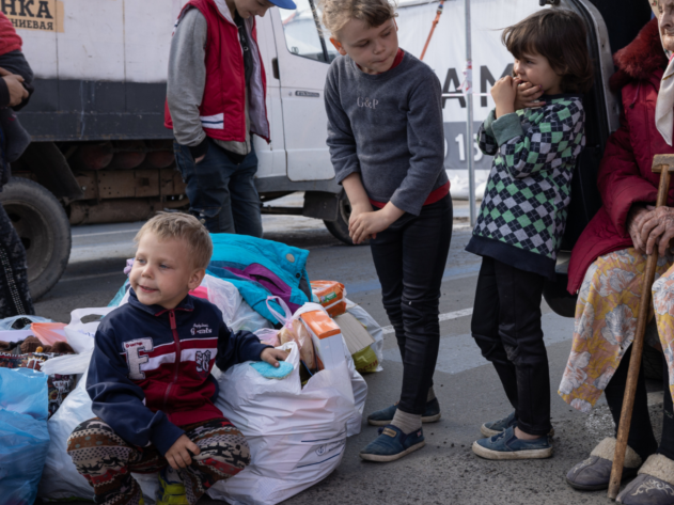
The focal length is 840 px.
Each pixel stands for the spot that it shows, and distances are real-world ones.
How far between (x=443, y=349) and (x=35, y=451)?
2.45m

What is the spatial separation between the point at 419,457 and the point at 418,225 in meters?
0.84

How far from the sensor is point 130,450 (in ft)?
8.07

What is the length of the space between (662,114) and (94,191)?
5.38 m

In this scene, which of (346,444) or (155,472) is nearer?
(155,472)

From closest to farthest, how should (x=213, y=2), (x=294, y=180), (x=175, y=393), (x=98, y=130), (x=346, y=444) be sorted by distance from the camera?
(x=175, y=393) → (x=346, y=444) → (x=213, y=2) → (x=98, y=130) → (x=294, y=180)

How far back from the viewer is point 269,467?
269 centimetres

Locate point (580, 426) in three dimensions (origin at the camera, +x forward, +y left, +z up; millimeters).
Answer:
(3235, -956, -684)

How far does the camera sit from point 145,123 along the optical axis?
670 cm

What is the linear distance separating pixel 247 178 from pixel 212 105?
473 millimetres

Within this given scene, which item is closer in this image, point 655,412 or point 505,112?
point 505,112

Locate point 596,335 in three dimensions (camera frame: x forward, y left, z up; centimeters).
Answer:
(265, -84, -27)

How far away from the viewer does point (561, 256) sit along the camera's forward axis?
3.05 m

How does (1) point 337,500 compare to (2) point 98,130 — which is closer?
(1) point 337,500

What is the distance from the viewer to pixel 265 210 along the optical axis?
9.02 metres

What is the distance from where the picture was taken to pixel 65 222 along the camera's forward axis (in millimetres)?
6306

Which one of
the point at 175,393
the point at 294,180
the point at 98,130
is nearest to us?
the point at 175,393

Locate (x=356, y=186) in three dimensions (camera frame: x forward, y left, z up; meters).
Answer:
(3.11, -0.07, 0.25)

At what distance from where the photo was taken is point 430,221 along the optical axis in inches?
119

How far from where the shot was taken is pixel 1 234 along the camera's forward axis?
3814mm

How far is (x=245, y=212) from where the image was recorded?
178 inches

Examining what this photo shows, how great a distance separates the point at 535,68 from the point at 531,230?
54 cm

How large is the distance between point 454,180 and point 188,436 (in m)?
10.9
